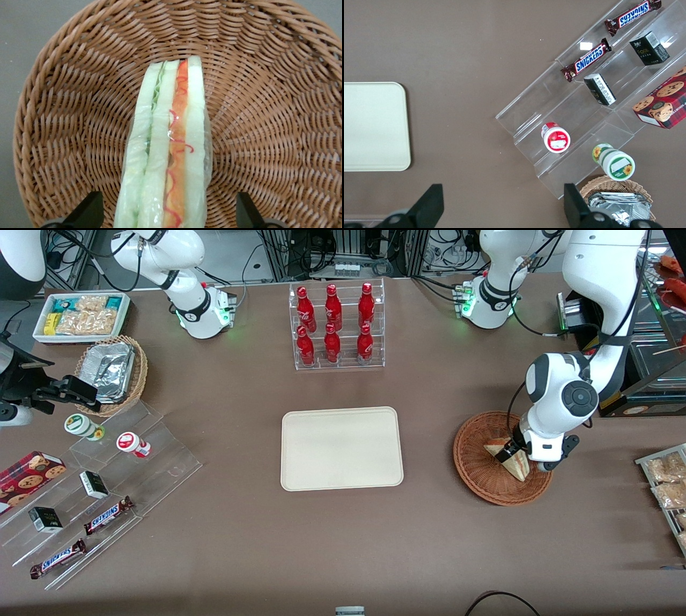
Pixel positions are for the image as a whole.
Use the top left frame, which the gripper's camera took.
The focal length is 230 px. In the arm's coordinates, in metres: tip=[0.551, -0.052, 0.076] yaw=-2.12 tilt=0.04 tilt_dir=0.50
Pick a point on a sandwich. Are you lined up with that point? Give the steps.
Sandwich: at (166, 172)
Where the gripper would land: (171, 195)
Offset right in the image: about 0.001 m
Offset up in the image: about 0.029 m
Image right, in the arm's axes = (cos(yaw), sin(yaw)) = (cos(-2.12), sin(-2.12)) = (-0.522, -0.853)
Image up, in the arm's axes = (-sin(yaw), cos(yaw)) = (0.853, -0.522)
Move = offset right * image right + offset up * image up = 0.001 * (-0.522, -0.853) + 0.029 * (0.853, -0.522) = (0.024, -0.016) m
Goal = tip + move = (0.551, -0.052) + (0.024, -0.016) = (0.575, -0.068) m
Length of the move = sqrt(0.024^2 + (-0.016)^2) = 0.029 m
Lined up (within 0.02 m)? 0.029 >= 0.02, so no
